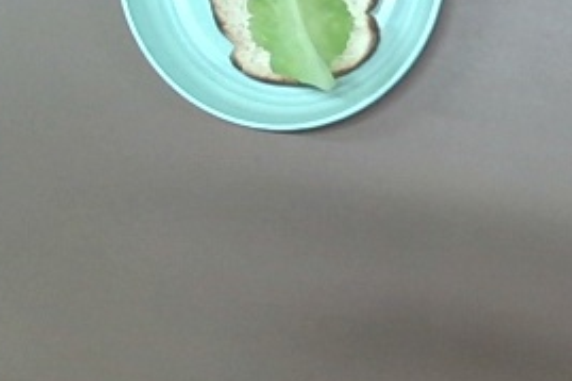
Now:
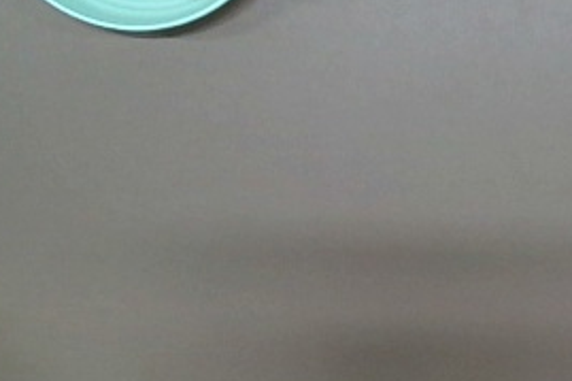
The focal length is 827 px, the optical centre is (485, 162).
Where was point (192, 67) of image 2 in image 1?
[312, 168]
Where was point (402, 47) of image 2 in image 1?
[542, 177]
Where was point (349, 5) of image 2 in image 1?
[490, 124]
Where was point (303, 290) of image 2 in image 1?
out of view
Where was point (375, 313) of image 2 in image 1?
out of view
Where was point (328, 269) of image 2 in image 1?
out of view
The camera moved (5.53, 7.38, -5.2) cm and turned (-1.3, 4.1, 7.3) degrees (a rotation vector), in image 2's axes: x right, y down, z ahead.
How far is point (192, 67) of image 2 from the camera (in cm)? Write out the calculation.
Match in image 1: (312, 168)
Lens distortion: small
Corrected for the turn = (312, 168) rotated by (1.3, -4.1, -7.3) degrees = (250, 175)
Shift in y = 175 − 67 = 108 px
Pixels from centre = 175 − 162 = 13 px
Depth = (focal length × move down − pixels from centre × move ahead) ÷ shift = (827 × 7.38 − 13 × (-5.2)) ÷ 108 = (6103.26 − (-67.6)) ÷ 108 = 6170.86 ÷ 108 = 57.1 cm
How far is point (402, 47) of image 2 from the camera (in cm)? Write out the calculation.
Match in image 1: (542, 177)
Lens distortion: small
Corrected for the turn = (542, 177) rotated by (1.3, -4.1, -7.3) degrees = (483, 155)
Shift in y = 155 − 47 = 108 px
Pixels from centre = 155 − 162 = -7 px
Depth = (focal length × move down − pixels from centre × move ahead) ÷ shift = (827 × 7.38 − (-7) × (-5.2)) ÷ 108 = (6103.26 − 36.4) ÷ 108 = 6066.86 ÷ 108 = 56.2 cm
